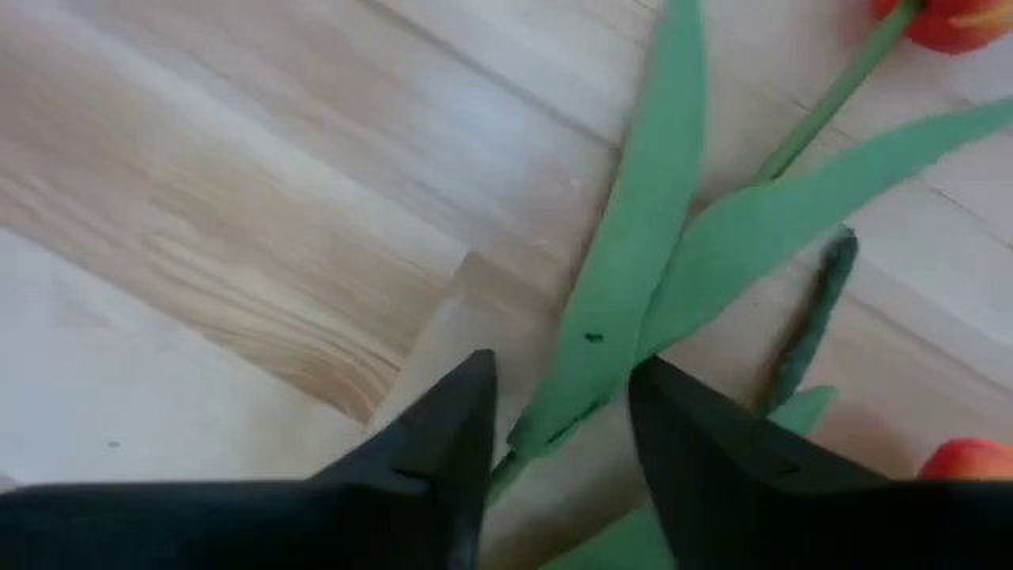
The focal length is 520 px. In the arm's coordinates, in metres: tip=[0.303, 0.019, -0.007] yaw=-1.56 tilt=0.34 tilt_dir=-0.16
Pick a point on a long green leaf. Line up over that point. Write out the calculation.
Long green leaf: at (589, 342)
Going straight down, the gripper lands at: (562, 377)
Offset right in the image ~ 0.004 m
Offset up in the image ~ 0.008 m
Image right, in the arm's axes = (cos(yaw), sin(yaw)) = (cos(-1.56), sin(-1.56)) = (0.011, -1.000)
Image up, in the arm's axes = (-sin(yaw), cos(yaw)) = (1.000, 0.011)
Move = offset right * image right + offset up * image up = 0.004 * (0.011, -1.000) + 0.008 * (1.000, 0.011) = (0.008, -0.004) m
Goal = tip + move = (0.303, 0.019) + (0.008, -0.004) = (0.311, 0.015) m
Length of the move = sqrt(0.008**2 + (-0.004)**2) = 0.009 m
Lined up already (within 0.02 m)? 0.009 < 0.02, so yes
